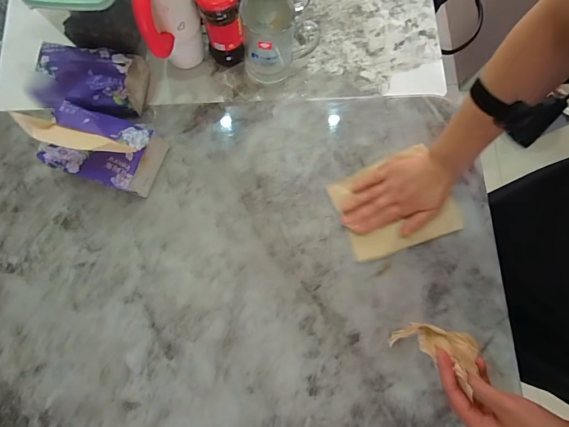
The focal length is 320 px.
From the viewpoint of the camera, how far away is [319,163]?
0.540 m

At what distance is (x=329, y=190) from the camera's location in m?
0.532

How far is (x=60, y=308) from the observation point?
0.489 meters

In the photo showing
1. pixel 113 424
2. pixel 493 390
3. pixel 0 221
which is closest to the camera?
pixel 493 390

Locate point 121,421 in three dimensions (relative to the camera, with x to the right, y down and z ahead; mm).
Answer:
(-237, 301, 467)

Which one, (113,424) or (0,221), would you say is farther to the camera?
(0,221)

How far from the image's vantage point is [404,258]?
51.5 centimetres

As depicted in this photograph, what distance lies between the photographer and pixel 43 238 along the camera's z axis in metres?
0.509

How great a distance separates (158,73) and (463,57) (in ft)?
3.802

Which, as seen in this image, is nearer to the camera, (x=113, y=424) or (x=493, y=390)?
(x=493, y=390)

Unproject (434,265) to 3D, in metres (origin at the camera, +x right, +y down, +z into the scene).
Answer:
(0.240, 0.083, 0.514)

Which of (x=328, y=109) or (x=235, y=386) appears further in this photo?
(x=328, y=109)

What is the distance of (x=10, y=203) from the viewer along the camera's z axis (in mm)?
521

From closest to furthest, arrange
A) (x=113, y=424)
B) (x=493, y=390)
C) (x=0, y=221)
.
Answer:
1. (x=493, y=390)
2. (x=113, y=424)
3. (x=0, y=221)

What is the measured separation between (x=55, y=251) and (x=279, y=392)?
40.7cm

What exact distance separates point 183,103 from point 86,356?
0.427 meters

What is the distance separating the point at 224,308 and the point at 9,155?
0.443m

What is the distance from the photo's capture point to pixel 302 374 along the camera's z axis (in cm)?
47.9

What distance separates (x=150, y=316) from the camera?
49.0 cm

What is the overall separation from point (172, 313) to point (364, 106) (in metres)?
0.466

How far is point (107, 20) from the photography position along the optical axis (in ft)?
1.596

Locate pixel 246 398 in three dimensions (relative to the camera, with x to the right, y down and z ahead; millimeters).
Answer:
(-55, 271, 472)

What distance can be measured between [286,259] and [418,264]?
21.1 cm
